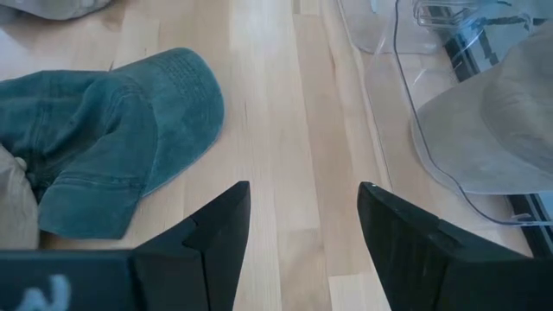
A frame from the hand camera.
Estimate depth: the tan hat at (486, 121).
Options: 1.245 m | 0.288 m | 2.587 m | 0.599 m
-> 0.288 m
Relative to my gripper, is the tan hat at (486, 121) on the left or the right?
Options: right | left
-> right
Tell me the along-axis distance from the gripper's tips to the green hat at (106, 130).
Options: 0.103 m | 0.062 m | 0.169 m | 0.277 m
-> 0.169 m
